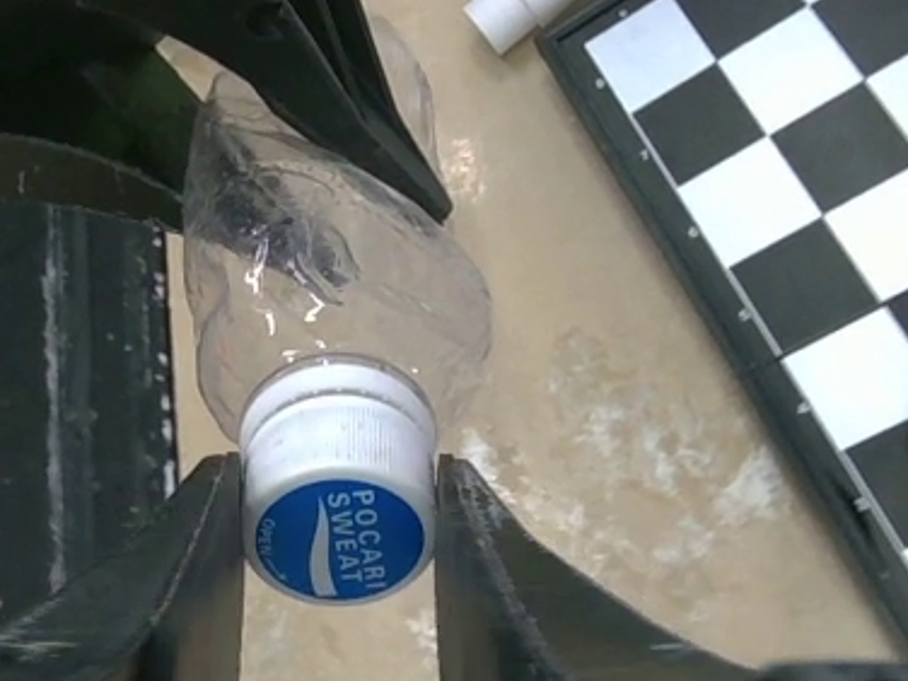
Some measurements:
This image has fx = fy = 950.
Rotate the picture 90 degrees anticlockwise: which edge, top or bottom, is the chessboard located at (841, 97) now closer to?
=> top
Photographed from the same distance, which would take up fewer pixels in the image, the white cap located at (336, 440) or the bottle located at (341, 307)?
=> the white cap
